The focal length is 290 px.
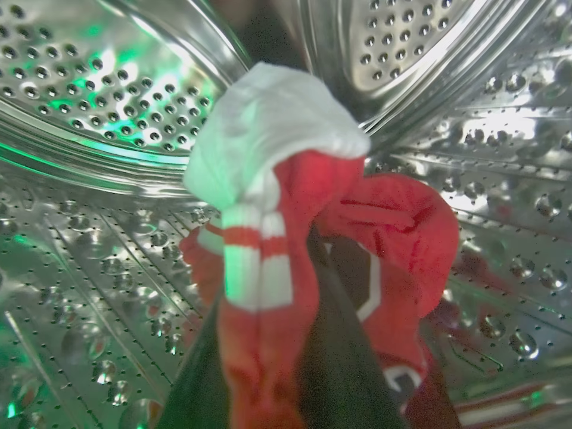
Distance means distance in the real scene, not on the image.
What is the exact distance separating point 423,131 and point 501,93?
0.233 ft

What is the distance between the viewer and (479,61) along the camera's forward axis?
261mm

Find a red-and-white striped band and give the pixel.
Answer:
(255,261)

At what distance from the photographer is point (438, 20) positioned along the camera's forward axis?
0.801 feet

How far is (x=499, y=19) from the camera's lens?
240mm

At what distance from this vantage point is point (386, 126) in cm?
31.1

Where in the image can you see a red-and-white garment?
(265, 197)

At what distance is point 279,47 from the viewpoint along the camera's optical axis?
0.250 metres

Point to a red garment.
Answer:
[395, 226]

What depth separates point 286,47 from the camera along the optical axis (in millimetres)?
250

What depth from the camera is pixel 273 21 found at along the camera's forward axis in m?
0.232

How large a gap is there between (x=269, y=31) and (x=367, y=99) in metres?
0.119

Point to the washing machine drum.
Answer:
(57,89)

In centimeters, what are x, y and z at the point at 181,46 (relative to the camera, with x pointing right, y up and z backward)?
(-8.8, 14.2, -24.1)

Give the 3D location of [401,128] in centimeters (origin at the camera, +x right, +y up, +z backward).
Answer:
(12.2, 9.1, -30.7)

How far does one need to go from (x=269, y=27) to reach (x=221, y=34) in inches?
1.62

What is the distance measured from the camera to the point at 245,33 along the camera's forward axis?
9.46 inches

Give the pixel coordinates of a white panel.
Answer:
(265,125)
